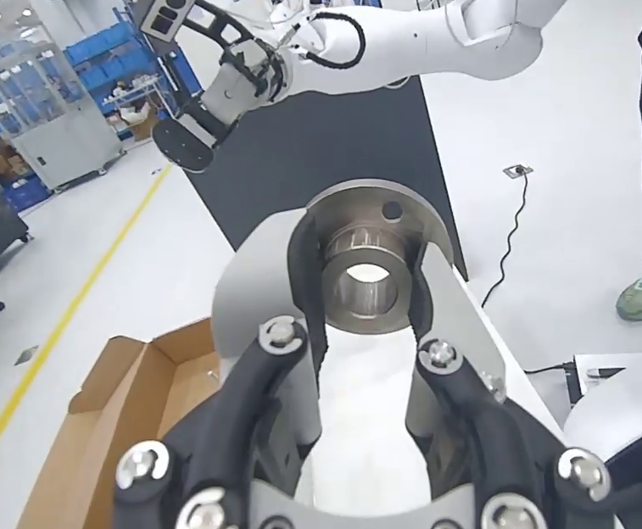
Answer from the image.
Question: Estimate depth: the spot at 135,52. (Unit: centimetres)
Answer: Approximately 554.8 centimetres

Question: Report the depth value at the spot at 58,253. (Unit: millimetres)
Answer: Approximately 3717 millimetres

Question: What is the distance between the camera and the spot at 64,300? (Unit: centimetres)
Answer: Approximately 288.6 centimetres

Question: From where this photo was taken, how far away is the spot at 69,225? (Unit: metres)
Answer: Approximately 4.260 metres

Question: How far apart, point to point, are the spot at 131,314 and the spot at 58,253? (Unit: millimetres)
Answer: Approximately 1844 millimetres

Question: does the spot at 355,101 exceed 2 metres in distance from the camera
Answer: No

